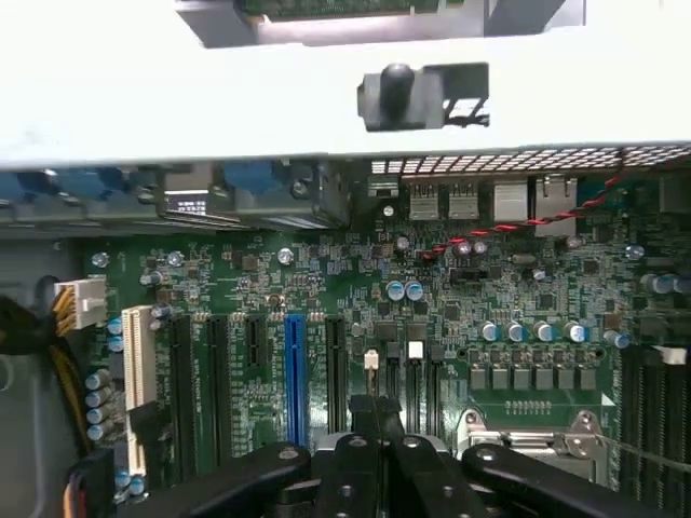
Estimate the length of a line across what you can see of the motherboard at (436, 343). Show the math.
Actual size ≈ 29.2 cm
Edge pixels: (93, 343), (668, 343)
Size in the image = 668 - 93 = 575 px
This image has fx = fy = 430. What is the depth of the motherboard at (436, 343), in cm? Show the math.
Distance = focal length · actual size / size in the image = 430 · 29.2 / 575 = 21.8 cm
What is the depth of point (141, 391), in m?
0.21
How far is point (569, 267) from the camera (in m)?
0.21
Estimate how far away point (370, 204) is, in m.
0.21
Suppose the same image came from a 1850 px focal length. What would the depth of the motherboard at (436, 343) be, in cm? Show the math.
Distance = focal length · actual size / size in the image = 1850 · 29.2 / 575 = 93.9 cm
